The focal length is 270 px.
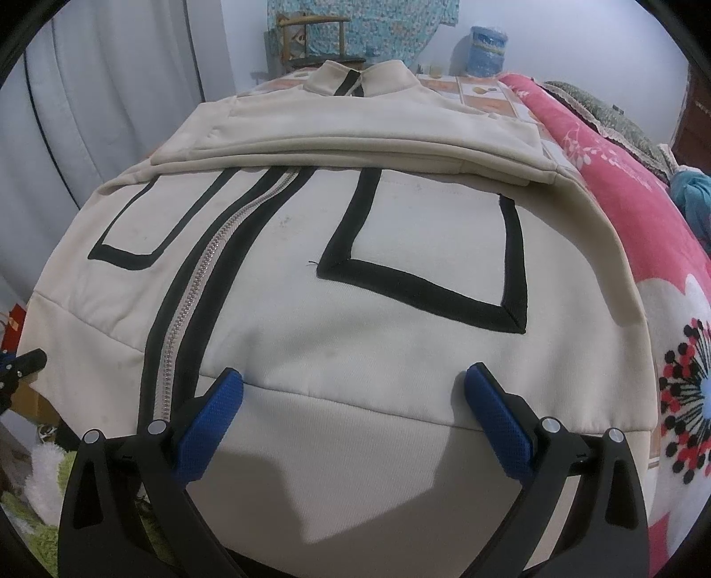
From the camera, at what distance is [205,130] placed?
9.65 inches

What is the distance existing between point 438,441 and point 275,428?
0.219ft

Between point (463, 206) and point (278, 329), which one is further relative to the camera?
point (463, 206)

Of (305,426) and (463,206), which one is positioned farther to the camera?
(463,206)

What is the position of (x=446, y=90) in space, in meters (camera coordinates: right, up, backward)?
(0.188, 0.408, -0.412)

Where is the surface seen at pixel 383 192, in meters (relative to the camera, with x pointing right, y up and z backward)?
(0.022, 0.071, -0.182)

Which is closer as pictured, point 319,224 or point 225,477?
point 225,477

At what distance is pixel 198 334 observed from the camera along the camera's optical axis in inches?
4.69

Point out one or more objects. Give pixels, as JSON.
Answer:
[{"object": "pink flowered blanket", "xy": [622, 187]}]

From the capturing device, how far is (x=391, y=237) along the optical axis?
6.10 inches

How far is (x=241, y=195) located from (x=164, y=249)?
71 millimetres

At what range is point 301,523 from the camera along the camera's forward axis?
3.10 inches

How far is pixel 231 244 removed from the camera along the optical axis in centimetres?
14.3

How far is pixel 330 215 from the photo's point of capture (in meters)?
0.17

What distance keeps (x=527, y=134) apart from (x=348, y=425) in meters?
0.35

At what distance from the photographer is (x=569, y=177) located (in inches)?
6.33

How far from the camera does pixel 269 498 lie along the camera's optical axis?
8.5 cm

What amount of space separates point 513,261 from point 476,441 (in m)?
0.11
